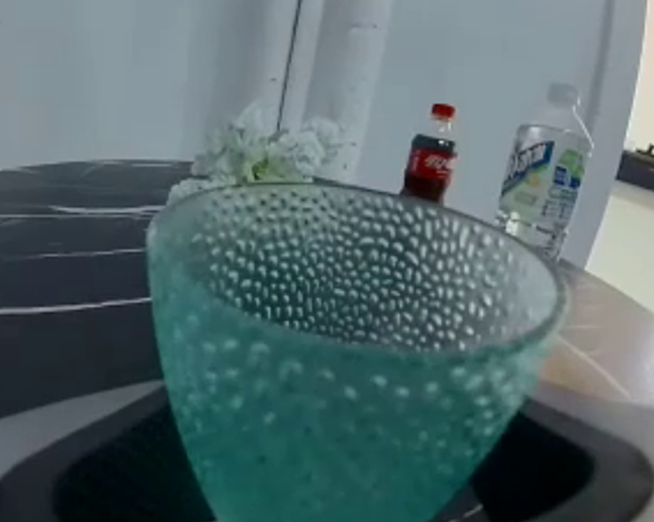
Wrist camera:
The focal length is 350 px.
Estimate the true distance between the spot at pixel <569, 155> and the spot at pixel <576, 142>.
0.6 in
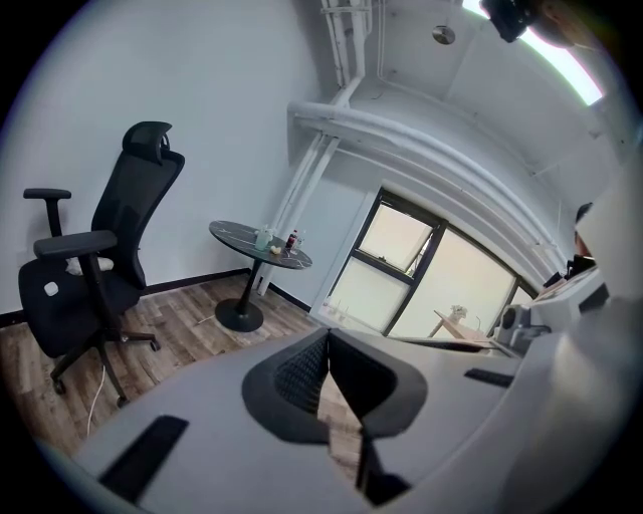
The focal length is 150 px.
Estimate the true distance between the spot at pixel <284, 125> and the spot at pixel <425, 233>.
84.2 in
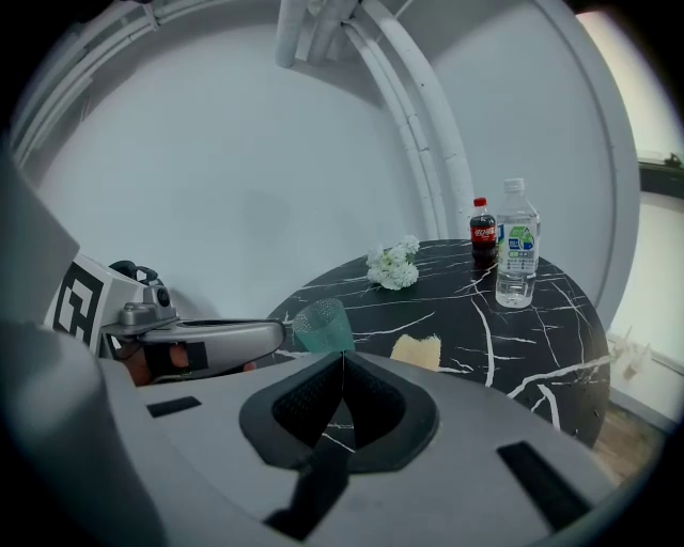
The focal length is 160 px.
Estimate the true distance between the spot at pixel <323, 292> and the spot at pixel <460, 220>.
23.0 in
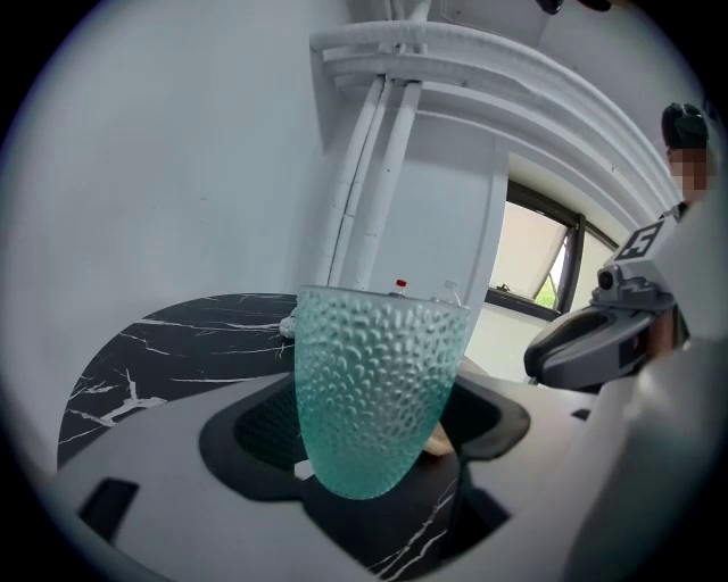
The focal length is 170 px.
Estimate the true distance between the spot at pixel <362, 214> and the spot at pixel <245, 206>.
19.6 in
